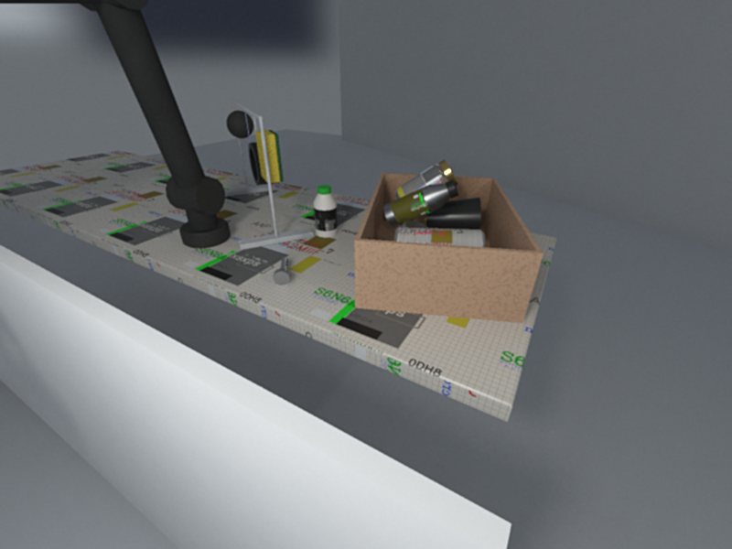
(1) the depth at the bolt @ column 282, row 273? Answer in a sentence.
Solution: The camera depth at the bolt @ column 282, row 273 is 24.0 inches.
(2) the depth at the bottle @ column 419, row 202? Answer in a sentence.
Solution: The camera depth at the bottle @ column 419, row 202 is 24.3 inches.
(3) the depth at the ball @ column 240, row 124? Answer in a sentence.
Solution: The camera depth at the ball @ column 240, row 124 is 34.2 inches.
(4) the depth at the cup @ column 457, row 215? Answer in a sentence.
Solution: The camera depth at the cup @ column 457, row 215 is 27.0 inches.
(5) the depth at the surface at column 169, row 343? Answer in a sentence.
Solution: The camera depth at the surface at column 169, row 343 is 12.9 inches.
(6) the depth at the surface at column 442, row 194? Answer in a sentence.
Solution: The camera depth at the surface at column 442, row 194 is 23.9 inches.
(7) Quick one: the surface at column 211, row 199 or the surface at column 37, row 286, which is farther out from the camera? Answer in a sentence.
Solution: Between the surface at column 37, row 286 and the surface at column 211, row 199, the greater distance from the camera belongs to the surface at column 211, row 199.
